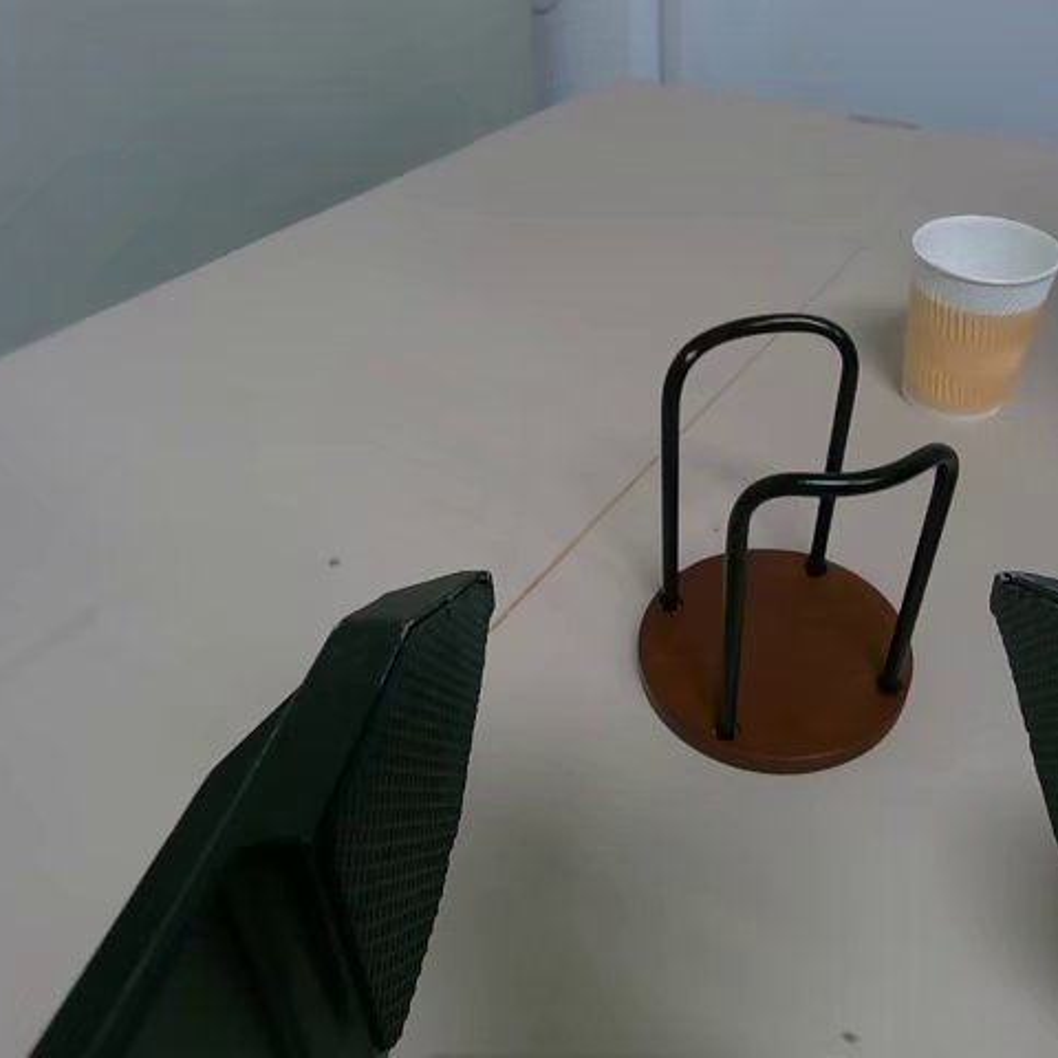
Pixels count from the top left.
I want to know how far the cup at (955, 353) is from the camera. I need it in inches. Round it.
Approximately 16 inches.
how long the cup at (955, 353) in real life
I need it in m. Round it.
My estimate is 0.10 metres.
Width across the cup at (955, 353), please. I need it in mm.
Something like 59 millimetres.
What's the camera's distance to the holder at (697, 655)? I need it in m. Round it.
Close to 0.32 metres.
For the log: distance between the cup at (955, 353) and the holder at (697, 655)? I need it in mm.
It's about 208 millimetres.
